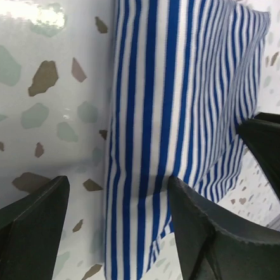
Calculate the distance from the cloth near (178, 81) to the surface at (268, 172). Use centimeters. -> 10.7
The surface at (2, 80) and the surface at (144, 59): distance? Use centimeters. -> 6.8
From where the camera is, is the surface at (2, 80) the more distant one compared to the cloth near (178, 81)? -> No.
